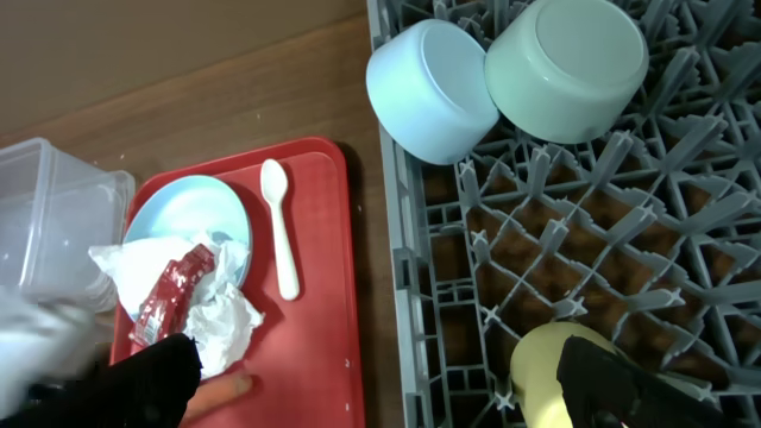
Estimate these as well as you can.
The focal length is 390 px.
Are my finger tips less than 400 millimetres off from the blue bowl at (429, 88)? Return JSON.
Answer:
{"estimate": true}
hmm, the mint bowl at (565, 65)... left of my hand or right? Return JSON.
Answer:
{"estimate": "right"}
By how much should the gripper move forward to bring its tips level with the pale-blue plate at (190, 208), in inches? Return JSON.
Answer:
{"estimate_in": 13.8}
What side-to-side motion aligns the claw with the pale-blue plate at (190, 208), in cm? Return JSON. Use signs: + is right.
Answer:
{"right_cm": -22.7}
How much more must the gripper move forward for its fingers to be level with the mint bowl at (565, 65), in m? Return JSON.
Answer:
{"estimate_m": 0.213}
